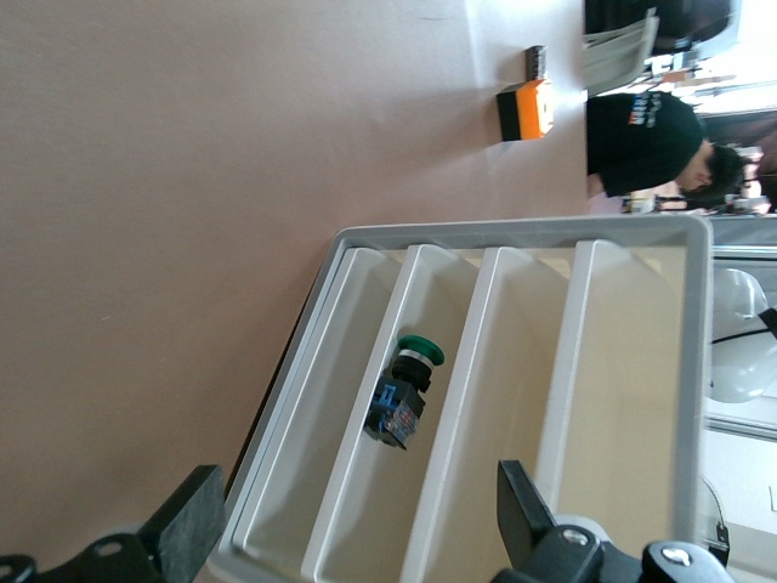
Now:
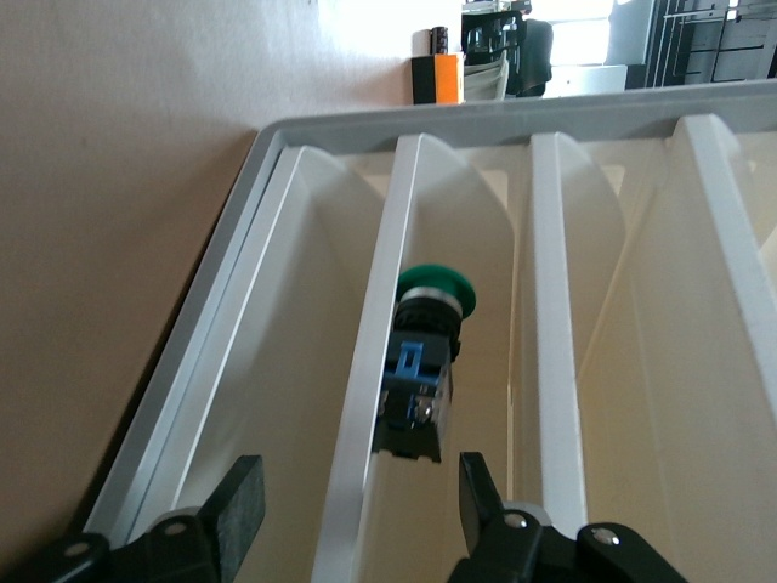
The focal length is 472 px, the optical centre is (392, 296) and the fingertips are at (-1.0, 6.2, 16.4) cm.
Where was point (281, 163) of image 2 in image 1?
[344, 259]
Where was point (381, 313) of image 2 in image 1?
[376, 365]
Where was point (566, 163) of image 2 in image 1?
[507, 264]
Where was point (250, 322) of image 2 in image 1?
[327, 353]
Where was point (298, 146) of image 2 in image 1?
[354, 247]
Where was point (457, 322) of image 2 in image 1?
[425, 371]
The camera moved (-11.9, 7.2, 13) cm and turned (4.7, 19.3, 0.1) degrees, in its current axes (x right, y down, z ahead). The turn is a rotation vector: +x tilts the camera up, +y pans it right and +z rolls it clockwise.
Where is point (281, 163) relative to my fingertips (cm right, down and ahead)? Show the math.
In image 1: (344, 259)
Lens distortion: small
Corrected for the turn = (344, 259) rotated by (-4.7, -19.3, -0.1) degrees = (171, 297)
Disparity in y = 297 - 163 = 134 px
Pixels from centre = 297 - 296 = 1 px
Depth = (focal length * move down - pixels from centre * move ahead) / disparity = (472 * 7.2 - 1 * 13) / 134 = (3398.4 - 13) / 134 = 3385.4 / 134 = 25.3 cm
Right of the camera = (x - centre x) * depth / focal length = (281 - 392) * 25.3 / 472 = -5.9 cm
Down from the camera = (y - centre y) * depth / focal length = (163 - 296) * 25.3 / 472 = -7.1 cm
From the fingertips = (right, down, depth) - fingertips = (-5.9, -7.1, 25.3) - (-1.0, 6.2, 16.4) = (-4.9, -13.3, 8.9) cm
Would closing now pinch that exact spot? no
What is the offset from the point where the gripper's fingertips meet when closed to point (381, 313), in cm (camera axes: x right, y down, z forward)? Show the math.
In image 1: (376, 365)
Lens distortion: small
Corrected for the turn = (376, 365) rotated by (-4.7, -19.3, -0.1) degrees = (207, 412)
Disparity in x = 207 - 381 = -174 px
Pixels from centre = 207 - 392 = -185 px
Depth = (focal length * move right - pixels from centre * move ahead) / disparity = (472 * (-11.9) - (-185) * 13) / (-174) = (-5616.8 - (-2405)) / (-174) = -3211.8 / (-174) = 18.5 cm
Right of the camera = (x - centre x) * depth / focal length = (381 - 392) * 18.5 / 472 = -0.4 cm
Down from the camera = (y - centre y) * depth / focal length = (313 - 296) * 18.5 / 472 = 0.7 cm
From the fingertips = (right, down, depth) - fingertips = (-0.4, 0.7, 18.5) - (-1.0, 6.2, 16.4) = (0.6, -5.5, 2.1) cm
Would closing now pinch that exact spot? no
